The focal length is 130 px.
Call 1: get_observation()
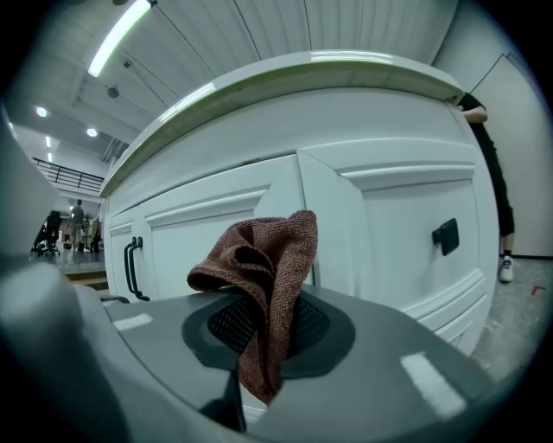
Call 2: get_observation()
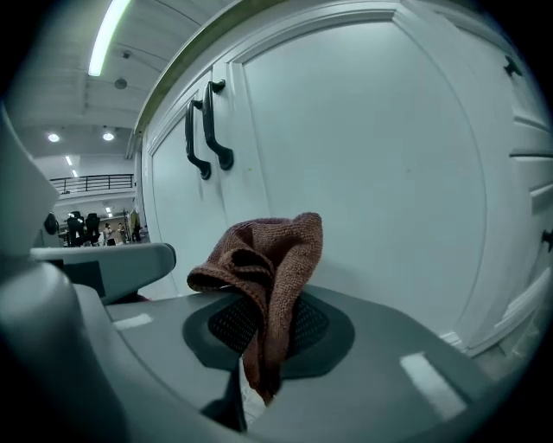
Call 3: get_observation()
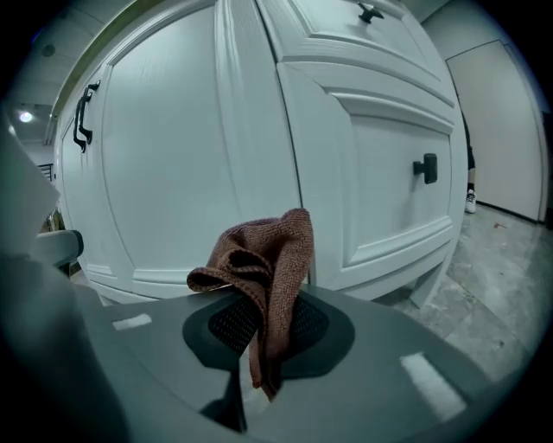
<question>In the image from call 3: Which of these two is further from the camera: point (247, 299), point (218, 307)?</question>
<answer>point (247, 299)</answer>
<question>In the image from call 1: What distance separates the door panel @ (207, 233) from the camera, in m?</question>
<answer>0.144</answer>
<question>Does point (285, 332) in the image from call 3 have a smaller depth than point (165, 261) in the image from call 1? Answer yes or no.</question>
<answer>Yes.</answer>
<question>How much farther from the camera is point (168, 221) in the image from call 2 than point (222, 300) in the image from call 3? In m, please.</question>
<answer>0.145</answer>
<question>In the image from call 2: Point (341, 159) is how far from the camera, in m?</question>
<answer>0.081</answer>
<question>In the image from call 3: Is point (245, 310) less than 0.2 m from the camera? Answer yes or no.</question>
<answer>Yes.</answer>
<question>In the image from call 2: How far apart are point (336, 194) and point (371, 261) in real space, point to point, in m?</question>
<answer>0.056</answer>
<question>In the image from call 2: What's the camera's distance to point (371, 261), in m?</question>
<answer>0.080</answer>
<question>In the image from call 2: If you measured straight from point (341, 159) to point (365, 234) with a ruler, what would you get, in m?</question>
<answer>0.055</answer>
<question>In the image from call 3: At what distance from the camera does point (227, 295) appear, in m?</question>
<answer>0.072</answer>
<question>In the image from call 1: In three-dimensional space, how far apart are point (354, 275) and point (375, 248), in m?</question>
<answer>0.030</answer>
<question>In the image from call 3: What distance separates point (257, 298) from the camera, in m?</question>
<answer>0.079</answer>
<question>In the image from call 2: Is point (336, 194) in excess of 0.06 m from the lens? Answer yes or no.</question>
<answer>Yes.</answer>
